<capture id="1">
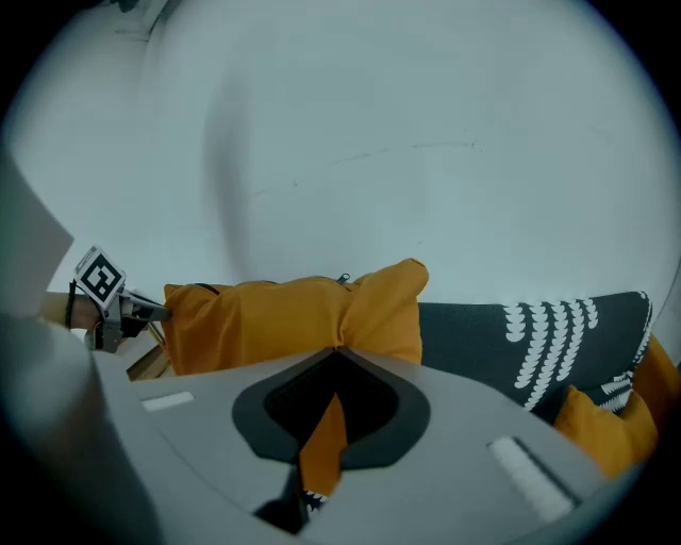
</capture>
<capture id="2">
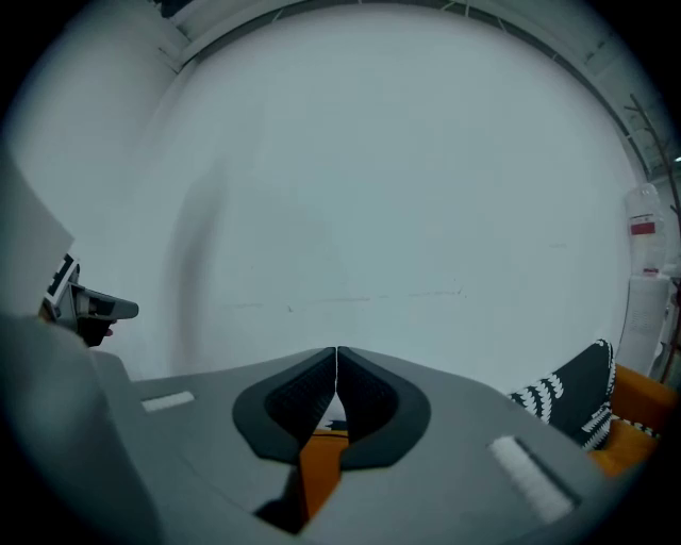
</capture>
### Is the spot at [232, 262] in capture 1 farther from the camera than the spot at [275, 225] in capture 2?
Yep

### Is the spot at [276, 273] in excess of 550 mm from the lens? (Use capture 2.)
Nope

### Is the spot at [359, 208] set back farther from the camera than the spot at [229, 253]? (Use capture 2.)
Nope

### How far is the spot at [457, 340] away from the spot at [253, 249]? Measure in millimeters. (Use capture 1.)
~540 mm

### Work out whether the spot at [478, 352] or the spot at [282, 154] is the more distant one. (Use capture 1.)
The spot at [282, 154]

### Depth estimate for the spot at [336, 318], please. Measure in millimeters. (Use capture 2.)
~296 mm

